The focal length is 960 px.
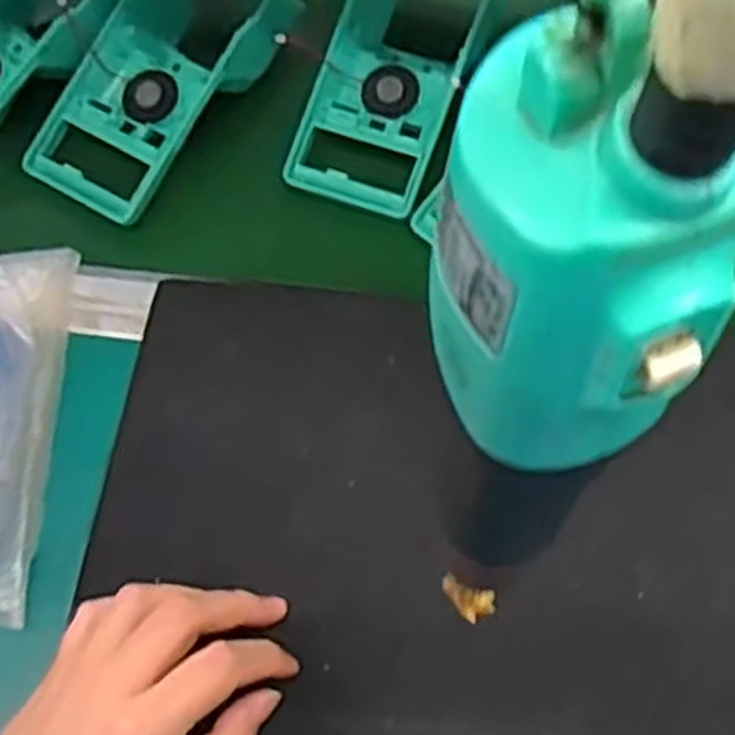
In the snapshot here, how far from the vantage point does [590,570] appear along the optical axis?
0.44 metres

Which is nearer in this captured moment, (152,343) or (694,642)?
(694,642)

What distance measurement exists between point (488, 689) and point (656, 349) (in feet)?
1.10

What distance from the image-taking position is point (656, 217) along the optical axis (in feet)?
0.34

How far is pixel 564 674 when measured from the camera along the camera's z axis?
42.0 cm

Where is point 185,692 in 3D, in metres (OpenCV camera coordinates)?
(-0.071, 0.129, 0.370)

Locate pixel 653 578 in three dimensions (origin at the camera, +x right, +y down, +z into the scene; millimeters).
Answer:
(133, 98, 431)

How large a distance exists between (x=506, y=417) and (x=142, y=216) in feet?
1.57

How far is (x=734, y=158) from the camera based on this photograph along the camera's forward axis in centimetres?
10.1

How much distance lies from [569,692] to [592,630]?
0.03 metres

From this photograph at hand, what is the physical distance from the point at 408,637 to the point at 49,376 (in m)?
0.24

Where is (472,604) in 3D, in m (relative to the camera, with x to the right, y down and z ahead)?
(0.029, 0.066, 0.258)

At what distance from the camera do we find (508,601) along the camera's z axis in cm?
43.7

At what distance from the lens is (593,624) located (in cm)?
42.9

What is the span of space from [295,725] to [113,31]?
0.42 m

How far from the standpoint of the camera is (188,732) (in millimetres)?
387

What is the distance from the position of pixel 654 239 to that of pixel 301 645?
1.170 feet

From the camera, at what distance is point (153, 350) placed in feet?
1.67

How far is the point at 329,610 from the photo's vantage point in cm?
44.3
